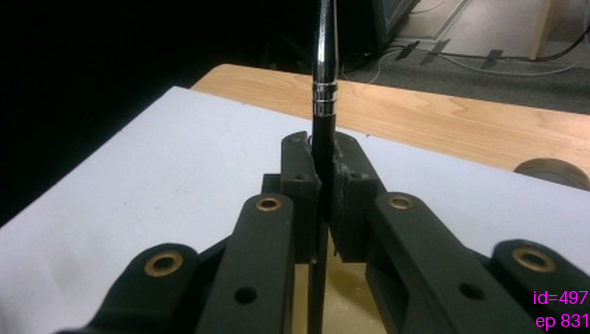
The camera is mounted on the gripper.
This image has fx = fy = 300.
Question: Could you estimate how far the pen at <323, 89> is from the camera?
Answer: 9.3 centimetres.

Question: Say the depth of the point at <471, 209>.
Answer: 22.7 centimetres.

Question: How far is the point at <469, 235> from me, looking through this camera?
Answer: 21.5 centimetres.

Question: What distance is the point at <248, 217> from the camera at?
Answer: 7.1 centimetres.

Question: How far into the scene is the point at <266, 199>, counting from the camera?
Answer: 7.8 centimetres.

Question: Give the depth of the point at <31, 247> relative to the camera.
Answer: 38.0 centimetres.

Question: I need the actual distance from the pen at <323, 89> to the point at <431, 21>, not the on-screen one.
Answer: 185.1 centimetres.

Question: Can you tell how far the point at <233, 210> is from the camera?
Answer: 30.9 centimetres.

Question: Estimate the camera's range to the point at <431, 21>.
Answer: 161.5 centimetres.

